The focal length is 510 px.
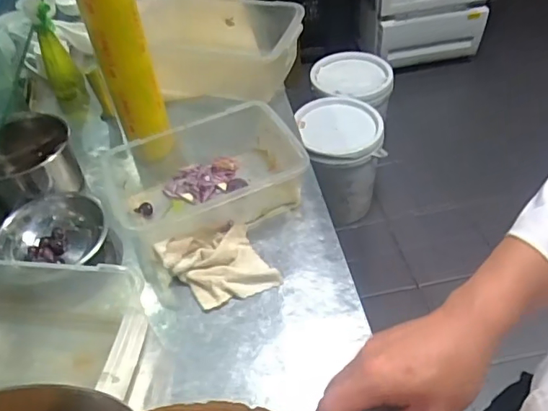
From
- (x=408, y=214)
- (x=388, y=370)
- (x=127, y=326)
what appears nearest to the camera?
(x=388, y=370)

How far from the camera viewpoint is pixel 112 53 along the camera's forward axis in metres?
0.812

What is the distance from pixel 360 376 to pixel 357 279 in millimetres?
1276

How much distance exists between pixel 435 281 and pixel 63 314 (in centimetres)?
122.3

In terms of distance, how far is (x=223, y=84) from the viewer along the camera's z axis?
104.5 cm

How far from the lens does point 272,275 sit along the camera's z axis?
76.8cm

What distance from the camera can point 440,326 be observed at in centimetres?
38.2

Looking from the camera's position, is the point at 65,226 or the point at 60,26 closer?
the point at 65,226

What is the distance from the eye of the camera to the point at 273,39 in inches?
48.87

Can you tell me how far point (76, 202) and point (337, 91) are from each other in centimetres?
112.3

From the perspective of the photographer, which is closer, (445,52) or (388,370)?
(388,370)

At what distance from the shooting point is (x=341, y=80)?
71.44 inches

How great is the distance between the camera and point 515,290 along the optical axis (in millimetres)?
378

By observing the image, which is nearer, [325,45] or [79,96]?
[79,96]

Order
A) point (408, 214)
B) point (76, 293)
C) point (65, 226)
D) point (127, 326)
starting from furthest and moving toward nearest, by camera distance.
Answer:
point (408, 214) > point (65, 226) > point (76, 293) > point (127, 326)

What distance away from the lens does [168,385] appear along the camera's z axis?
67.3 centimetres

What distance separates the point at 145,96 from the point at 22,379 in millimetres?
485

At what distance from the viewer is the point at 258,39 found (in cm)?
123.4

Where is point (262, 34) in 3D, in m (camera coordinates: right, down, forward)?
(-0.027, -0.411, 1.220)

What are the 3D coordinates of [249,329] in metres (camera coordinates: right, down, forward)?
(-0.034, 0.176, 0.719)

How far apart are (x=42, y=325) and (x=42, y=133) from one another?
0.380 m

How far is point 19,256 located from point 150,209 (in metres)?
0.219

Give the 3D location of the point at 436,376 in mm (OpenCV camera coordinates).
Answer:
(115, 120, 358)
